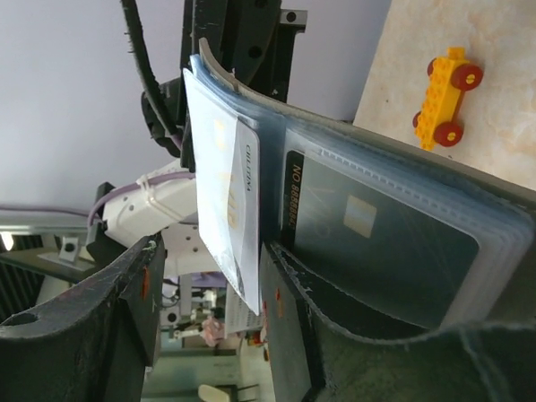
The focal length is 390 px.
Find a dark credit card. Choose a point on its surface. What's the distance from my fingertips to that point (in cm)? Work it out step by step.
Where the fingertips would meet: pixel (208, 243), depth ≈ 14.9 cm
Dark credit card: pixel (391, 254), depth ≈ 10.1 cm
Ahead = object depth - fingertip depth = 10.1 - 14.9 = -4.8 cm
Right of the fingertips ≈ 4.9 cm
Down from the fingertips ≈ -0.4 cm
Straight-line distance = √(ahead² + right² + down²) = √((-4.8)² + 4.9² + (-0.4)²) = 6.9 cm
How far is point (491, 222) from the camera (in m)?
0.08
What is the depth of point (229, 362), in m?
4.55
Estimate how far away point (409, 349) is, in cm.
4.0
